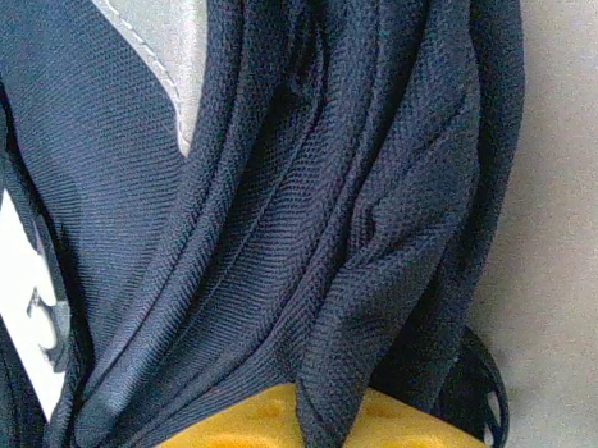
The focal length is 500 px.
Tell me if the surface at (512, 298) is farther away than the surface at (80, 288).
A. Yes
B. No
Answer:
B. No
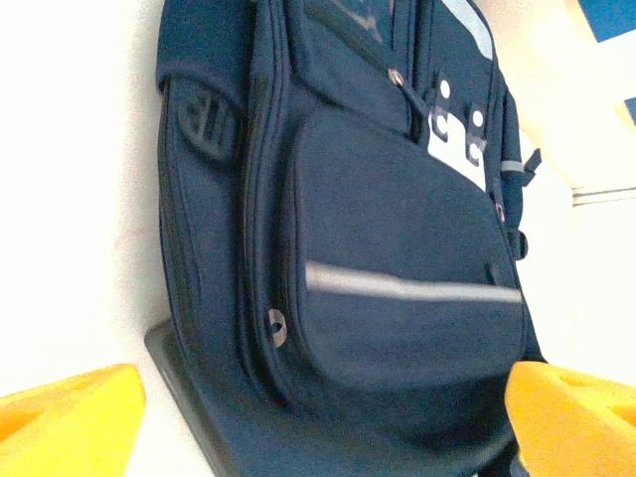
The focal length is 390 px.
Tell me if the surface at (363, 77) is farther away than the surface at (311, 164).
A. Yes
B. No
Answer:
A. Yes
